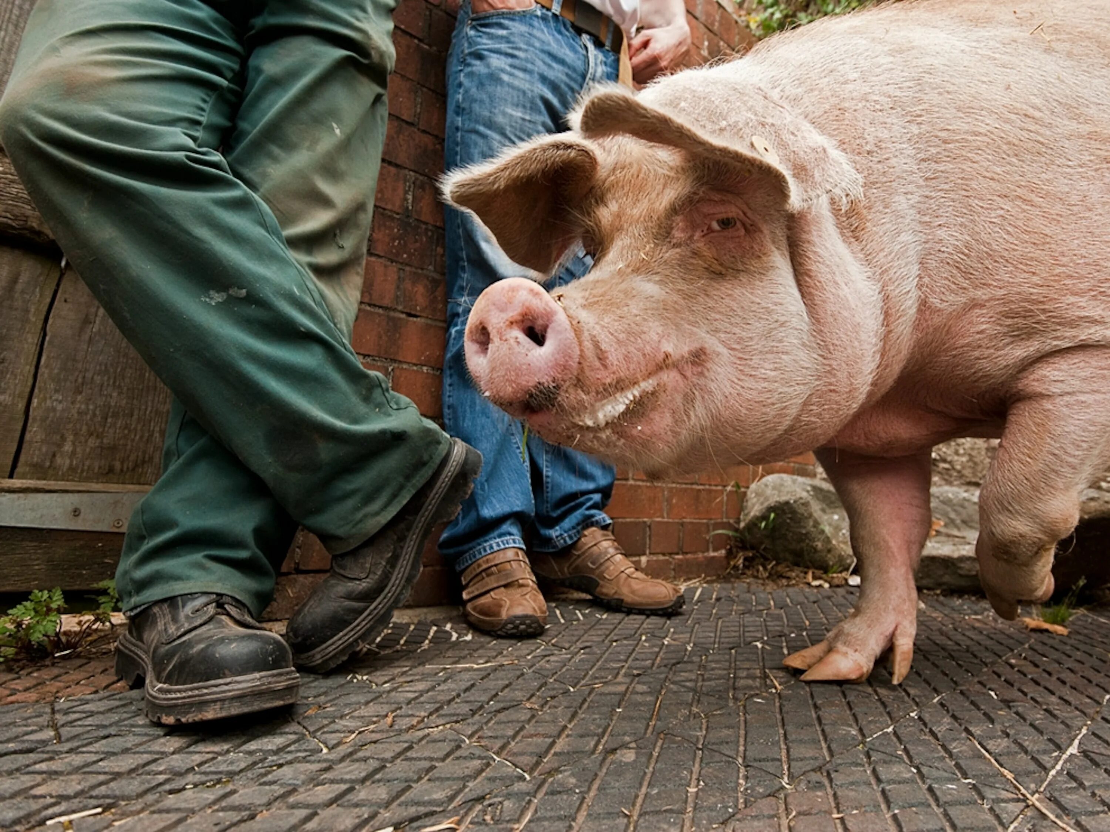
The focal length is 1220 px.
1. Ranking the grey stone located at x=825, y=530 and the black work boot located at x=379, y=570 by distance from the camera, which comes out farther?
grey stone
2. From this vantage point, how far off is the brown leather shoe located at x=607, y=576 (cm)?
176.1
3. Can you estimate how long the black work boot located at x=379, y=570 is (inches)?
11.7
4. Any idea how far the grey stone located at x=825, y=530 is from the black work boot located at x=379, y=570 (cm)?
121.3
